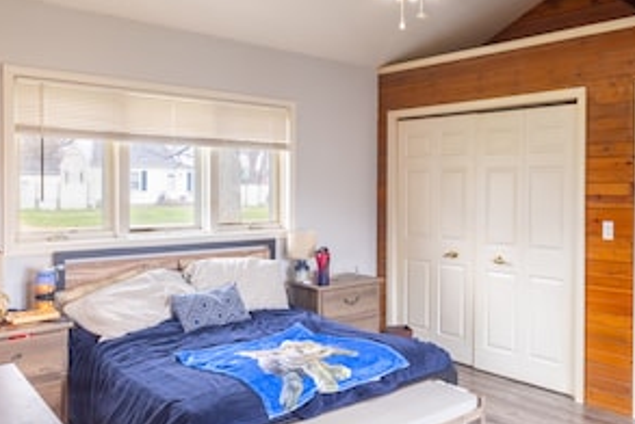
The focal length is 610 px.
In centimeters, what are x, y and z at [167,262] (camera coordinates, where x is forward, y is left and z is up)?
(431, 94, -33)

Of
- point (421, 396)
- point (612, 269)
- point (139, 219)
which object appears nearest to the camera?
point (421, 396)

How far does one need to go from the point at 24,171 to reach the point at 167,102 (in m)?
0.93

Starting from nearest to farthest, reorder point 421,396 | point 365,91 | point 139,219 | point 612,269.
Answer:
point 421,396 → point 612,269 → point 139,219 → point 365,91

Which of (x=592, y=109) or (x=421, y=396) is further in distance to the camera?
(x=592, y=109)

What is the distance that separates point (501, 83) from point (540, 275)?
1.41 m

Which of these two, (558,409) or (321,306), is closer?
(558,409)

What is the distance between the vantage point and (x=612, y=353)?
3519mm

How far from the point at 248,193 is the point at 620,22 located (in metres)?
2.88

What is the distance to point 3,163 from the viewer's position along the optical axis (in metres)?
3.80

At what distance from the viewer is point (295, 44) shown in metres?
4.64

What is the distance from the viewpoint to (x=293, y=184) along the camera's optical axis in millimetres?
4842

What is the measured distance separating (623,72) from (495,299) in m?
1.85

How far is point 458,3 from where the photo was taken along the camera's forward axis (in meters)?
4.23

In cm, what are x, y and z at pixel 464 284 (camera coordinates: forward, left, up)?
(458, -116, -56)

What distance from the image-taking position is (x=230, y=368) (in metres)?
2.92

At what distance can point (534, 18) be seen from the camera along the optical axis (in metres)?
4.49

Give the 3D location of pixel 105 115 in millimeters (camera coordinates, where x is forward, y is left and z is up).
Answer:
(4110, 1262, 604)

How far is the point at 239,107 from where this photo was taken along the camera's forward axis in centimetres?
457

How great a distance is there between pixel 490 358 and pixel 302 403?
2234 millimetres

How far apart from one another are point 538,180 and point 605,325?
1.07 metres

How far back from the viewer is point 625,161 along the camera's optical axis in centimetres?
342

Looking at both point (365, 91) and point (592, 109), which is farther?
point (365, 91)
